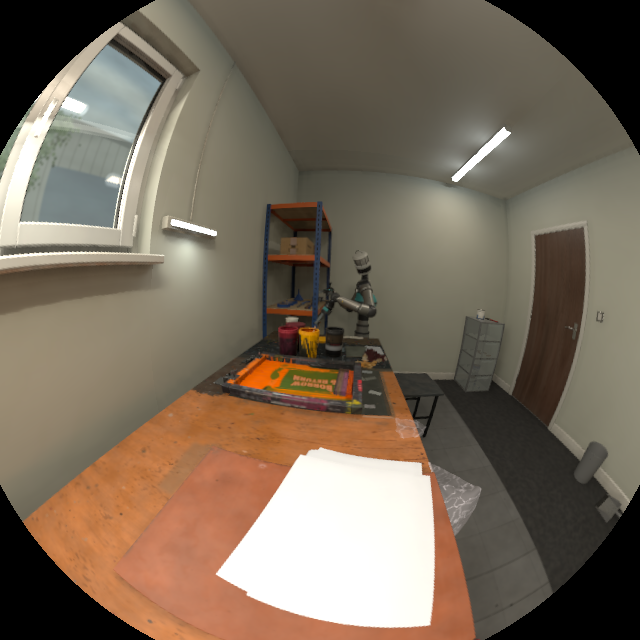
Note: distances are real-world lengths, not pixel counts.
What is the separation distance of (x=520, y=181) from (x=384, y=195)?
1.771 m

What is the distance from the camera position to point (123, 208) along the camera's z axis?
0.458 meters

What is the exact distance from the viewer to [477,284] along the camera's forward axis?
7.385 ft

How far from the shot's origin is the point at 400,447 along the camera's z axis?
480mm

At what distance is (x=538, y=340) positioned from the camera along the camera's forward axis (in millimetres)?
1538

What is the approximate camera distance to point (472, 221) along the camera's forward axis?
6.915 ft

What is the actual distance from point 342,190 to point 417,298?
1589 millimetres

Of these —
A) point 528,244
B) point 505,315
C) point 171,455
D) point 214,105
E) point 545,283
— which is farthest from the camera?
point 505,315

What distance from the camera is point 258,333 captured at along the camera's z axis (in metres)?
1.674

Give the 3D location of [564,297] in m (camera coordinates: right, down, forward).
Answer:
(2.429, -0.224, 1.144)

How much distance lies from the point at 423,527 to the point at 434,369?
2673mm

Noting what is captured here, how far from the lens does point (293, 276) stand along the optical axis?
2.526 m

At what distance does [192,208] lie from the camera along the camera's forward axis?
29.40 inches

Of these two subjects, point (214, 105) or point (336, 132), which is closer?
point (214, 105)

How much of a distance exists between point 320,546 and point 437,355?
8.996ft

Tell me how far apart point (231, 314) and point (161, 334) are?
22.35 inches

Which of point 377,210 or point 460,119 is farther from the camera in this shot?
point 377,210

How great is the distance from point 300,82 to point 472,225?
2.491m

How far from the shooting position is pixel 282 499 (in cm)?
30.8

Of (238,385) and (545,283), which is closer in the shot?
(238,385)

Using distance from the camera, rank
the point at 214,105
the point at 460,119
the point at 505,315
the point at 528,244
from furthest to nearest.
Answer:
the point at 505,315 → the point at 528,244 → the point at 460,119 → the point at 214,105

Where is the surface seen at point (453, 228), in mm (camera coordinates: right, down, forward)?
(1659, -1137, 2175)

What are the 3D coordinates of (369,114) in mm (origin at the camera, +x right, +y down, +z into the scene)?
(394, -1637, 1142)
